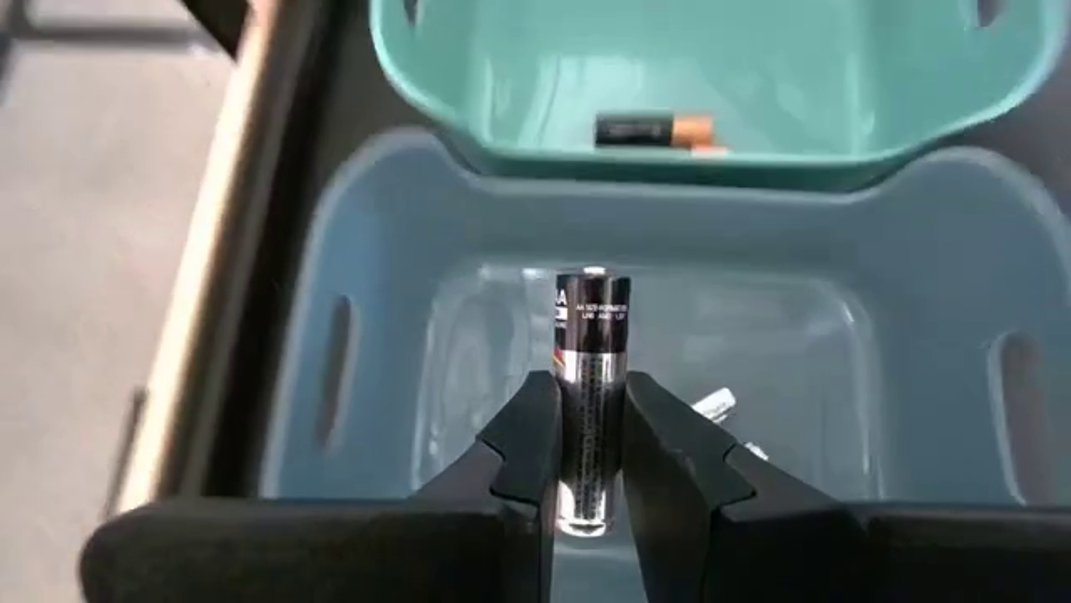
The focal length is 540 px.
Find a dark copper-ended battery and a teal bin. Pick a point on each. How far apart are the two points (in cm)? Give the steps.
Dark copper-ended battery: pixel (655, 131), depth ≈ 23.4 cm
Teal bin: pixel (502, 118), depth ≈ 24.8 cm
Gap in the image plane ≈ 6.8 cm
Depth gap = 24.8 - 23.4 = 1.4 cm
Straight-line distance = √(gap in the image plane² + depth gap²) = √(6.8² + 1.4²) = 6.9 cm
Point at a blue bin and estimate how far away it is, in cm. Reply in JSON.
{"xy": [352, 344], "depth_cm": 16.9}
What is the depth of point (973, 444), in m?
0.16
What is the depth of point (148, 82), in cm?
127.3
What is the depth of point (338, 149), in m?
0.26
